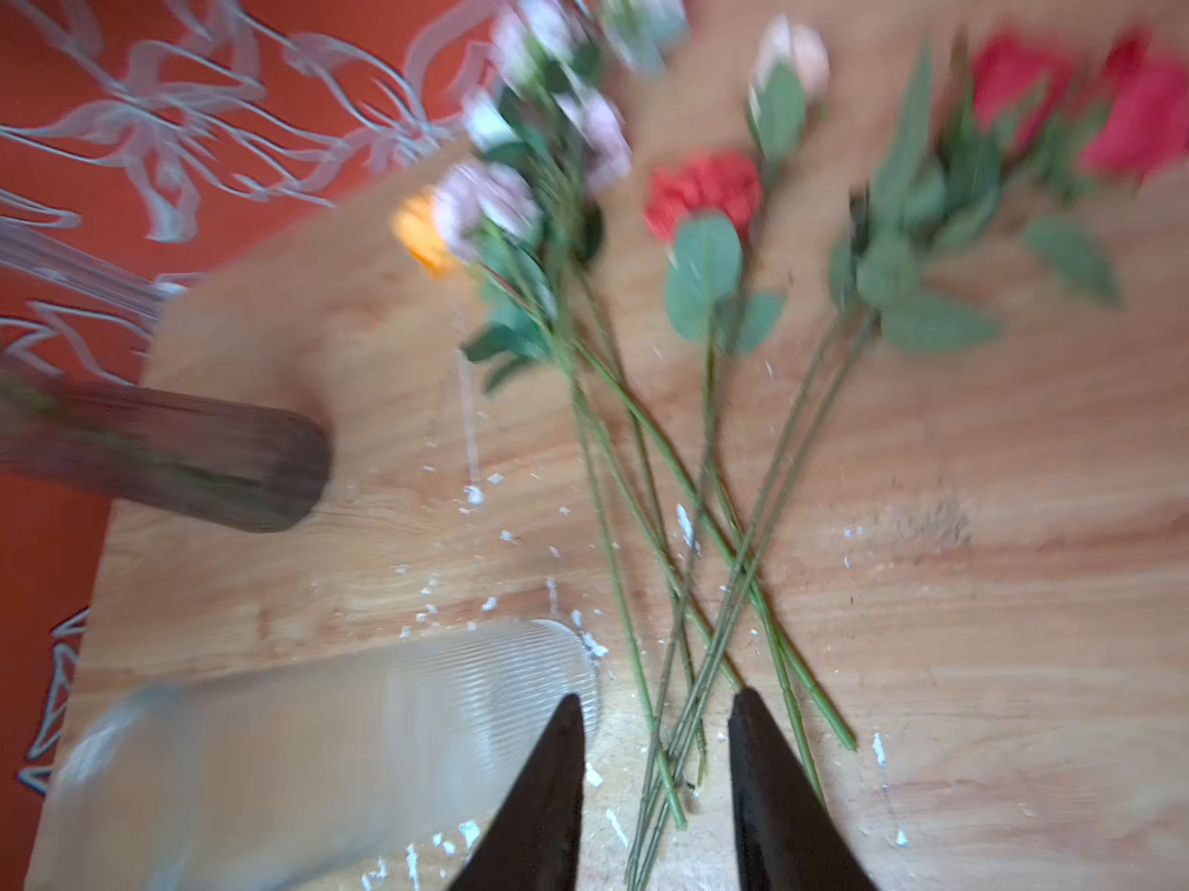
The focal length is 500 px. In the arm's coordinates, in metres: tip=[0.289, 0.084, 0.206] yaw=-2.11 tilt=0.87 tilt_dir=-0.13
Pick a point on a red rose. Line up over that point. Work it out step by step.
Red rose: pixel (718, 180)
Going straight down, the gripper lands at: (811, 642)
Gap right in the image ~ -0.025 m
Gap up in the image ~ 0.250 m
Image right, in the arm's axes = (cos(yaw), sin(yaw)) = (cos(-2.11), sin(-2.11)) = (-0.513, -0.858)
Image up, in the arm's axes = (-sin(yaw), cos(yaw)) = (0.858, -0.513)
Move = gap right * image right + gap up * image up = -0.025 * (-0.513, -0.858) + 0.250 * (0.858, -0.513) = (0.227, -0.107) m
Target = tip + move = (0.289, 0.084) + (0.227, -0.107) = (0.516, -0.023) m
Length of the move = sqrt(0.227**2 + (-0.107)**2) = 0.251 m
Lined up before moving (within 0.02 m)? 0.251 >= 0.02, so no
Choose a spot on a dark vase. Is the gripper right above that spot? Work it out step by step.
Dark vase: pixel (224, 462)
Going straight down, the gripper lands at: (811, 642)
Gap right in the image ~ -0.416 m
Gap up in the image ~ 0.116 m
Image right, in the arm's axes = (cos(yaw), sin(yaw)) = (cos(-2.11), sin(-2.11)) = (-0.513, -0.858)
Image up, in the arm's axes = (-sin(yaw), cos(yaw)) = (0.858, -0.513)
Move = gap right * image right + gap up * image up = -0.416 * (-0.513, -0.858) + 0.116 * (0.858, -0.513) = (0.313, 0.297) m
Target = tip + move = (0.289, 0.084) + (0.313, 0.297) = (0.602, 0.381) m
Length of the move = sqrt(0.313**2 + 0.297**2) = 0.431 m
Lined up (within 0.02 m)? 0.431 >= 0.02, so no
